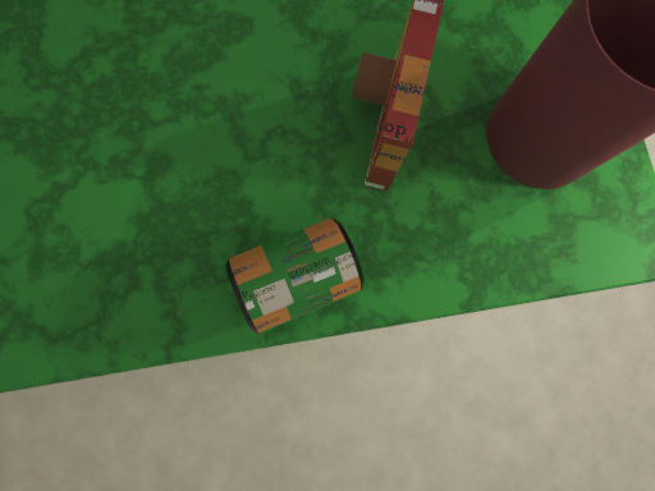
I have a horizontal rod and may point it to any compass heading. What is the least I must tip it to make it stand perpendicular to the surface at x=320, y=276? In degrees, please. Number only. 66
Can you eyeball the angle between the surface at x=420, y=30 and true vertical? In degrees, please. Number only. 90
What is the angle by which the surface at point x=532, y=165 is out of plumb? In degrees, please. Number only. 1
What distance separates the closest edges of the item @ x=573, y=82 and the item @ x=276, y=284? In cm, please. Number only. 19.1
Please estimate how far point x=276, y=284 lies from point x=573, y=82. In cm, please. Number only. 28.2
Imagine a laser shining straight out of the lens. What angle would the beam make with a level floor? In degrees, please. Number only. 77
